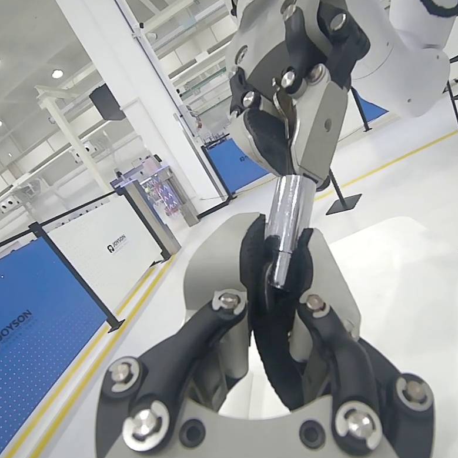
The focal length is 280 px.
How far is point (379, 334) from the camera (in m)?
0.394
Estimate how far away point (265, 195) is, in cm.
445.5
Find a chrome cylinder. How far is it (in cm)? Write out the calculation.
Location: (288, 219)
Edge pixels: (273, 285), (300, 175)
Apparent size = √((300 − 273)² + (285 − 175)²) = 113 px
Real size ≈ 5.1 cm
Distance = focal length × real size ÷ apparent size = 280 × 5.1 ÷ 113 = 12.6 cm
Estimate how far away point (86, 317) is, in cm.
247.3
